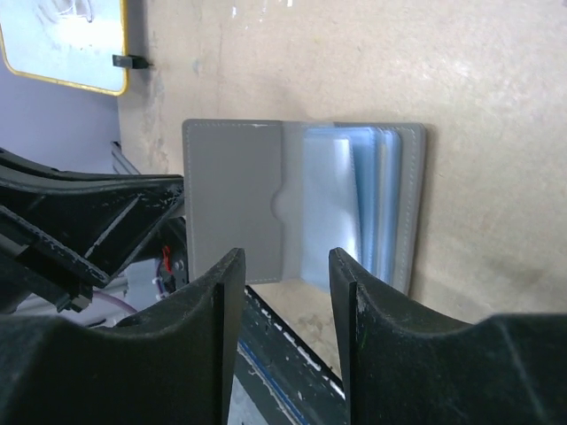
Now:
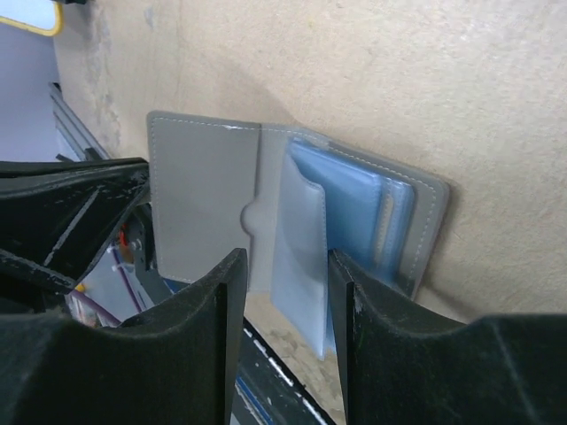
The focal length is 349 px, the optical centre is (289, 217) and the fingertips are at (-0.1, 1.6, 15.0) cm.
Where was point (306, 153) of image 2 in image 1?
[317, 135]
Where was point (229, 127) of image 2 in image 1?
[256, 125]
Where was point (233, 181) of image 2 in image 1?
[261, 168]
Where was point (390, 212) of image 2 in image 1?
[384, 160]
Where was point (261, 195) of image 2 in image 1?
[287, 182]
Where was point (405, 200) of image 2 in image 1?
[394, 145]
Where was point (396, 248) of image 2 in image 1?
[391, 193]
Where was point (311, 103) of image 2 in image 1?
[320, 99]
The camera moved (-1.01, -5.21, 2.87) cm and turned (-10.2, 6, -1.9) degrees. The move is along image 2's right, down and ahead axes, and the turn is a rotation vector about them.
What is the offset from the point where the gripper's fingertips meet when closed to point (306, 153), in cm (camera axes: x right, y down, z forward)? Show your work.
Same point in image 1: (317, 135)
Lens distortion: small
With the camera's turn undone = (317, 135) rotated by (10.2, -6, 1.9) degrees = (285, 67)
Shift in y = 67 - 153 = -86 px
Pixels from centre = 67 - 217 = -150 px
Depth = (focal length × move down - pixels from centre × move ahead) / shift = (349 × (-5.21) - (-150) × 2.87) / (-86) = (-1818.29 - (-430.5)) / (-86) = -1387.79 / (-86) = 16.1 cm
Right of the camera = (x - centre x) × depth / focal length = (306 - 289) × 16.1 / 349 = 0.8 cm
Down from the camera = (y - centre y) × depth / focal length = (153 - 217) × 16.1 / 349 = -3.0 cm
From the fingertips = (right, down, depth) - fingertips = (0.8, -3.0, 16.1) - (-0.1, 1.6, 15.0) = (0.9, -4.6, 1.1) cm
Is that point where the fingertips would close? no
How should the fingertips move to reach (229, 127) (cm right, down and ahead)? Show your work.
Same point in image 1: (256, 125)
Lens distortion: small
With the camera's turn undone = (256, 125) rotated by (10.2, -6, 1.9) degrees = (219, 51)
Shift in y = 51 - 127 = -76 px
Pixels from centre = 51 - 217 = -166 px
Depth = (focal length × move down - pixels from centre × move ahead) / shift = (349 × (-5.21) - (-166) × 2.87) / (-76) = (-1818.29 - (-476.42)) / (-76) = -1341.87 / (-76) = 17.7 cm
Right of the camera = (x - centre x) × depth / focal length = (229 - 289) × 17.7 / 349 = -3.0 cm
Down from the camera = (y - centre y) × depth / focal length = (127 - 217) × 17.7 / 349 = -4.6 cm
From the fingertips = (right, down, depth) - fingertips = (-3.0, -4.6, 17.7) - (-0.1, 1.6, 15.0) = (-2.9, -6.2, 2.7) cm
Is that point where the fingertips would close? no
